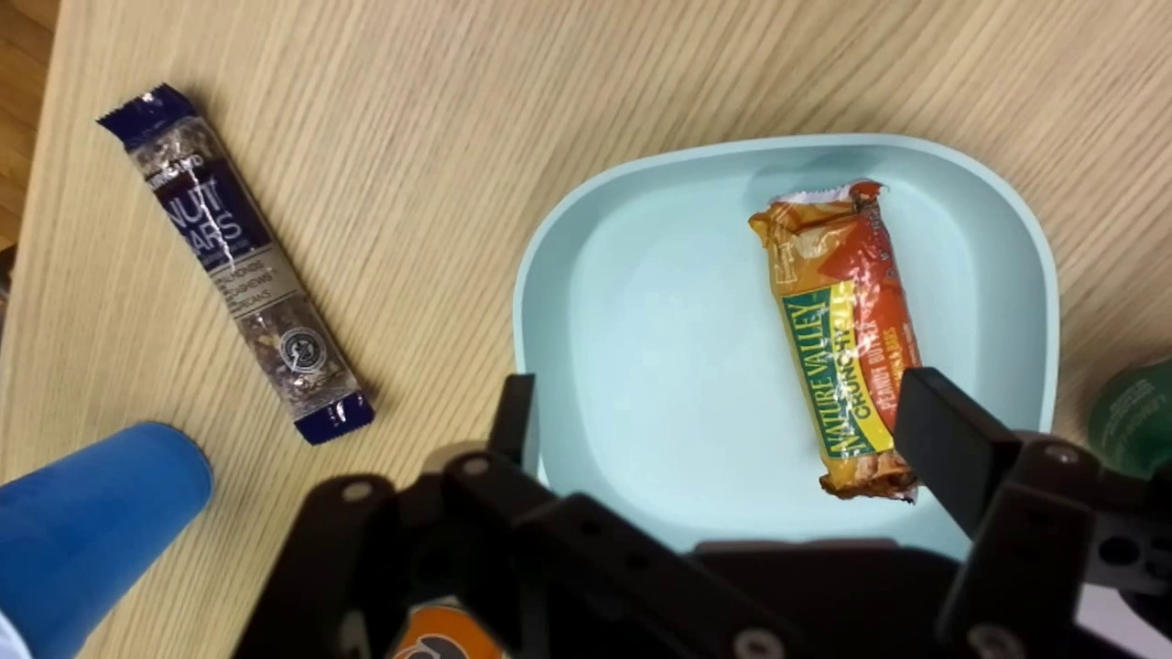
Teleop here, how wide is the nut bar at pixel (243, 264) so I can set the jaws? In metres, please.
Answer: About 0.032 metres
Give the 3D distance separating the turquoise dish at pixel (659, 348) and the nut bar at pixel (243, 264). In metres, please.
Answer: About 0.182 metres
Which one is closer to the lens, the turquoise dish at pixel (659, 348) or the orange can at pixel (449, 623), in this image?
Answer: The turquoise dish
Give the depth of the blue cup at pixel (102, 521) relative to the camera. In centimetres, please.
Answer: About 29.3 centimetres
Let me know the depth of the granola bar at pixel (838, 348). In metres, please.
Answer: About 0.236 metres
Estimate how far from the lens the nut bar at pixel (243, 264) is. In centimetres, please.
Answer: About 28.8 centimetres
